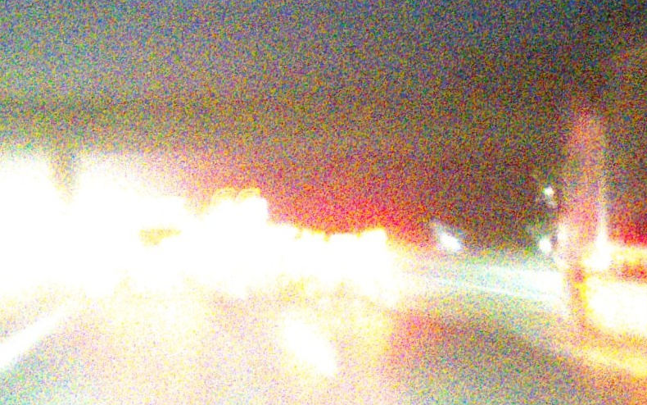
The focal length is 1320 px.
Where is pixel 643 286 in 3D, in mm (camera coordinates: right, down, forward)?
(4248, 1073, 18098)

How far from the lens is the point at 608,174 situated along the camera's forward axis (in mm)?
20698

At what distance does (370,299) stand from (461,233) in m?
40.7

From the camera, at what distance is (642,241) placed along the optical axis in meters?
18.3

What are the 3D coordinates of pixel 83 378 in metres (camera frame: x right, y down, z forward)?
(-2.44, 1.71, 13.34)

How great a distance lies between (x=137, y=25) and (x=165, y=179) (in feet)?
7.71

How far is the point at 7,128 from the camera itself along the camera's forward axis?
179 feet

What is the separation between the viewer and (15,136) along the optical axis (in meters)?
54.7

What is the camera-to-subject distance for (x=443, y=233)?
6551cm

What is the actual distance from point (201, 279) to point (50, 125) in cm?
2911

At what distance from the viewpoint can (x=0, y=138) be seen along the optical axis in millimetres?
54552

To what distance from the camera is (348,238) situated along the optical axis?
2525 cm

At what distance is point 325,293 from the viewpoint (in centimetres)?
2521

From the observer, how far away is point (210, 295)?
2767 cm

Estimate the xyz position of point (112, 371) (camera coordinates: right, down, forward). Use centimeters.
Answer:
(-226, 173, 1404)
